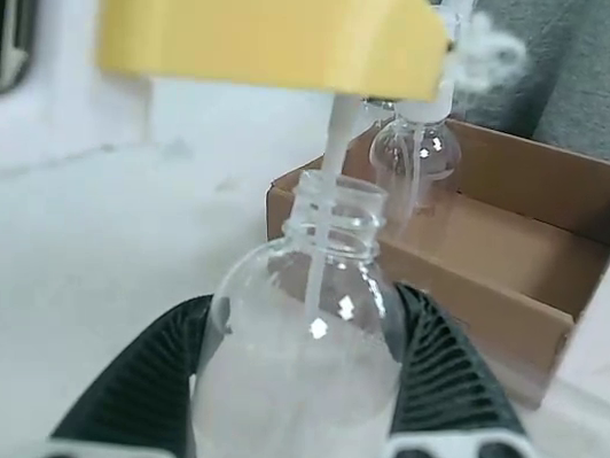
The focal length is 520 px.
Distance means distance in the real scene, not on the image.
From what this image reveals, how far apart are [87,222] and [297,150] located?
16.9 cm

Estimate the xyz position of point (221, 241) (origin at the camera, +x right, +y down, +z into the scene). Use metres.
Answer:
(-0.051, 0.008, 0.316)

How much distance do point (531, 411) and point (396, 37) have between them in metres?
0.191

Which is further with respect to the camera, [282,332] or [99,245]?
[99,245]

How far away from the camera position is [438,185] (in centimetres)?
23.0

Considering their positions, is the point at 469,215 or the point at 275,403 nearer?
the point at 275,403

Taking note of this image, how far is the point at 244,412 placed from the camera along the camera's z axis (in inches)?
4.48

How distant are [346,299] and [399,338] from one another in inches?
0.60

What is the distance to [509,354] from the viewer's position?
0.702ft

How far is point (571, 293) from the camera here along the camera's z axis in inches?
10.98

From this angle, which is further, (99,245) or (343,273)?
(99,245)

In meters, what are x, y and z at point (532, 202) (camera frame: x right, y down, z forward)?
(0.148, -0.017, 0.333)

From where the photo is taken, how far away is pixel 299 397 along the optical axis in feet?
0.375

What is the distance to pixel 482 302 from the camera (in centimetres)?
21.1

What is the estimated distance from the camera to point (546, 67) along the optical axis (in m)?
0.431

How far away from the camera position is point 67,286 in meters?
0.281
